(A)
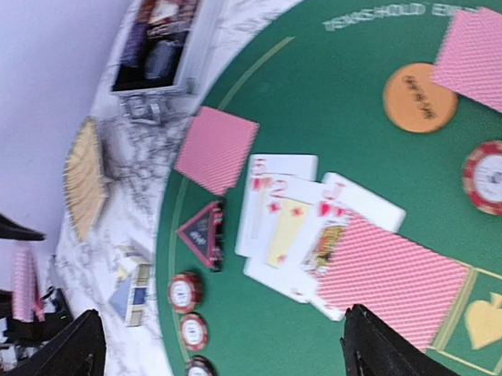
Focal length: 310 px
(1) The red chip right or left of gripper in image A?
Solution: Right.
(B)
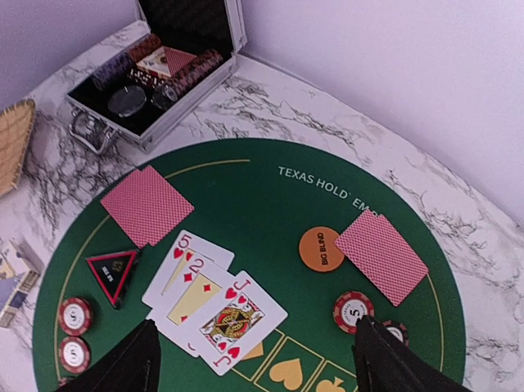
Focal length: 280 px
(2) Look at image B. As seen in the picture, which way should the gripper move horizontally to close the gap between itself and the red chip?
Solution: Left.
